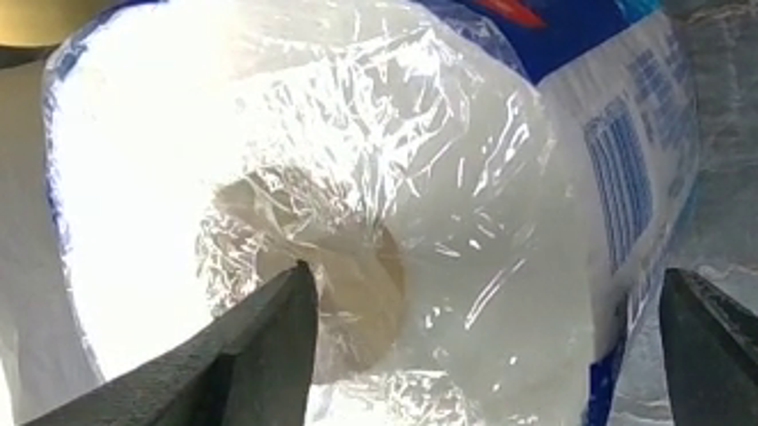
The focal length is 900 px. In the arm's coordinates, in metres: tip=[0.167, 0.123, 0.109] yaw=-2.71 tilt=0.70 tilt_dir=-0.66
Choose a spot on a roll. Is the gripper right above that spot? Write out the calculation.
Roll: at (445, 124)
Spot straight below the gripper: (488, 286)
Offset right in the picture: about -0.002 m
Offset up in the picture: about 0.029 m
Picture right, in the arm's axes = (cos(yaw), sin(yaw)) = (cos(-2.71), sin(-2.71)) = (-0.908, -0.418)
Picture up, in the arm's axes = (-sin(yaw), cos(yaw)) = (0.418, -0.908)
Move = offset right * picture right + offset up * picture up = -0.002 * (-0.908, -0.418) + 0.029 * (0.418, -0.908) = (0.014, -0.025) m
New position = tip + move = (0.167, 0.123) + (0.014, -0.025) = (0.181, 0.098) m
Distance to move = sqrt(0.014^2 + (-0.025)^2) = 0.029 m
Lined up (within 0.02 m)? 0.029 >= 0.02, so no
